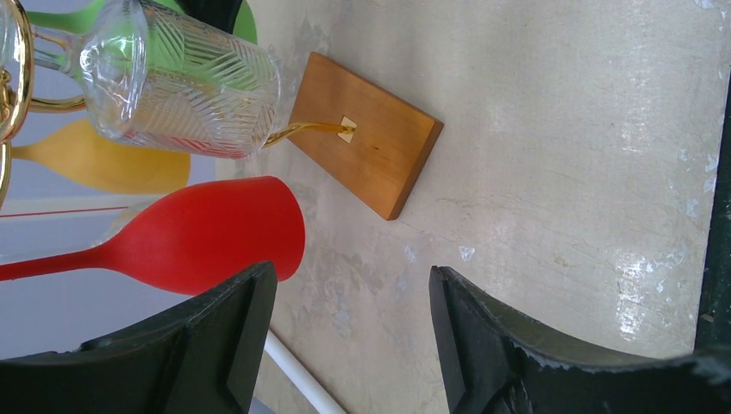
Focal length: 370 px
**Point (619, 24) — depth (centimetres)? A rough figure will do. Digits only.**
28

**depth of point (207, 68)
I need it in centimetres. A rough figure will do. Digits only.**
17

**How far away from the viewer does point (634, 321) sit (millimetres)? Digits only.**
284

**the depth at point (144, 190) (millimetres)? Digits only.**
352

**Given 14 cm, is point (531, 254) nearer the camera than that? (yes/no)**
No

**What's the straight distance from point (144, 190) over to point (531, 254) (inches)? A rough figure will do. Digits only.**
14

